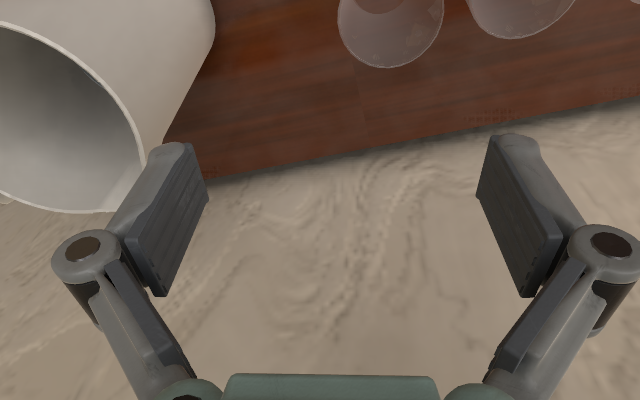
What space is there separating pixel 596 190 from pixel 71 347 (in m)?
0.482

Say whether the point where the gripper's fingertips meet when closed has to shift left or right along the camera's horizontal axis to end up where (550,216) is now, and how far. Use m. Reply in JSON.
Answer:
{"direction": "right", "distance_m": 0.049}

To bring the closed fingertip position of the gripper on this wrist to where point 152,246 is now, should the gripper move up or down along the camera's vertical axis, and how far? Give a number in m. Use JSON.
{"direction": "down", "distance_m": 0.022}

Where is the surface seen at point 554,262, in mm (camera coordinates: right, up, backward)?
(60, -16, -103)

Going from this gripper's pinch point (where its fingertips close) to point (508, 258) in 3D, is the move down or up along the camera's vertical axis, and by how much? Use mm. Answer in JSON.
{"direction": "down", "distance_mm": 27}

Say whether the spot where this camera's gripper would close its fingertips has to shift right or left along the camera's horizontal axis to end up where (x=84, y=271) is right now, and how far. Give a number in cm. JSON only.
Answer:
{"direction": "left", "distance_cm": 5.9}

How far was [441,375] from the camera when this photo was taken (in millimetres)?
264

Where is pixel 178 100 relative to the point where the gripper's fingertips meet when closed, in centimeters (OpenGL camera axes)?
(-10.5, 5.9, -14.7)

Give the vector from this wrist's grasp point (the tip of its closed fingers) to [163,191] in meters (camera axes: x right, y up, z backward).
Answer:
(-0.050, -0.008, 0.023)

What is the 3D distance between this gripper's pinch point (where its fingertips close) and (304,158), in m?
0.333

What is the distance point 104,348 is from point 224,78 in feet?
0.899

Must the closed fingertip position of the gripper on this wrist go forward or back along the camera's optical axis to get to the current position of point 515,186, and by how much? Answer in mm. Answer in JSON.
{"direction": "back", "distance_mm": 27}

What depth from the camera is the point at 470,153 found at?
42.3 cm

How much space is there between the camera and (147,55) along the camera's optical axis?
0.780 feet

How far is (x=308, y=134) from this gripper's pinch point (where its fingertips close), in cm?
31.5

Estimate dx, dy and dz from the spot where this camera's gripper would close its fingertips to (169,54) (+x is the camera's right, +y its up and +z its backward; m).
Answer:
(-0.104, 0.085, -0.127)

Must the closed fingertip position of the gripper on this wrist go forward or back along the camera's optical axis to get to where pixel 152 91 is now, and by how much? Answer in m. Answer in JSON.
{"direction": "forward", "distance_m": 0.099}

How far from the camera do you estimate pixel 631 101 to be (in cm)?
41.8

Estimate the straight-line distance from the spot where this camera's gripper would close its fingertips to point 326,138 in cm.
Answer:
31.6

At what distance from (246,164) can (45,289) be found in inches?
10.07
